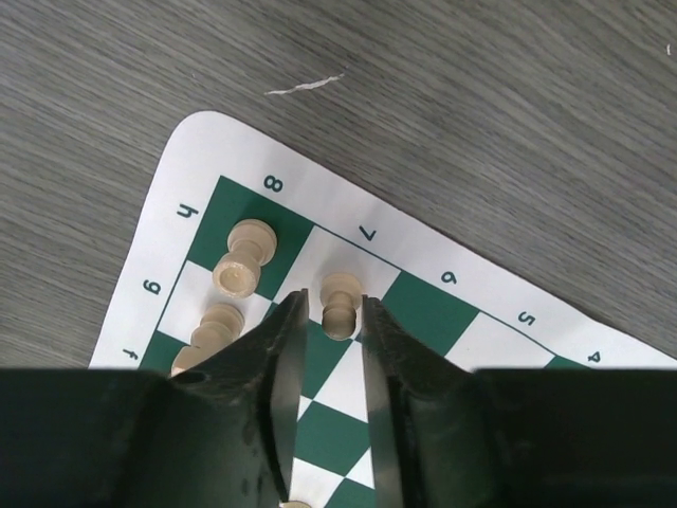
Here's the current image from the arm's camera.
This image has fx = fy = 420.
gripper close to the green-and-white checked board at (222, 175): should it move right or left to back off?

right

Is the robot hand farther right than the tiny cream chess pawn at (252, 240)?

yes

